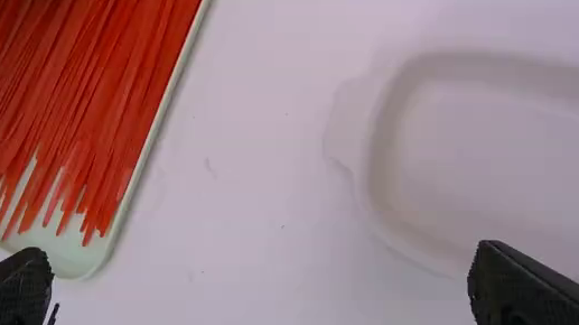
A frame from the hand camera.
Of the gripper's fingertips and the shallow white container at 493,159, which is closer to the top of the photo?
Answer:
The shallow white container at 493,159 is closer to the top edge than the gripper's fingertips.
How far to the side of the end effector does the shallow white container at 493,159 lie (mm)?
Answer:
It's 154 millimetres to the right.
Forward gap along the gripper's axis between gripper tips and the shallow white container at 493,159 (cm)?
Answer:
About 17.7 centimetres, forward only.
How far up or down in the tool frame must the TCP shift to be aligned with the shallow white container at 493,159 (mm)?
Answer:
Shift 85 millimetres down.
